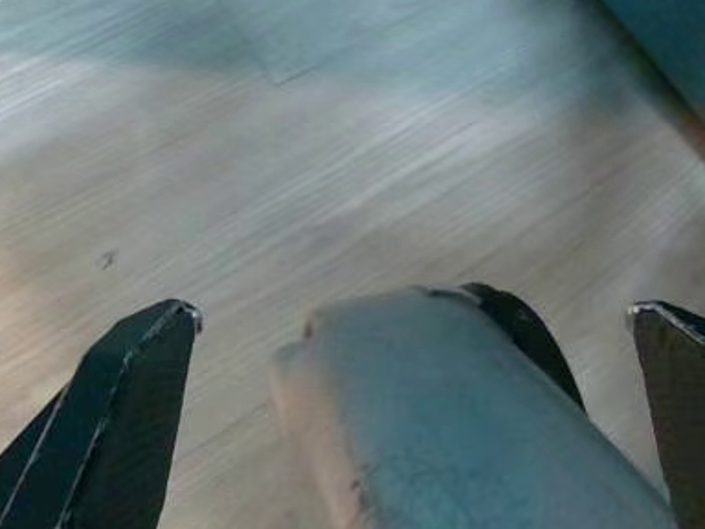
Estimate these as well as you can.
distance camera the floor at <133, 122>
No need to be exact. 50 cm
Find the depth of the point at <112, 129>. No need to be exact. 50 cm
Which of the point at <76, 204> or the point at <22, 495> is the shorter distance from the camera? the point at <22, 495>
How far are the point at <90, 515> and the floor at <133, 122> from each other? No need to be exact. 46 cm
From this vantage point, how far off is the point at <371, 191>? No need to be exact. 51 cm
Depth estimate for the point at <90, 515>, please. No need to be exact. 7 cm
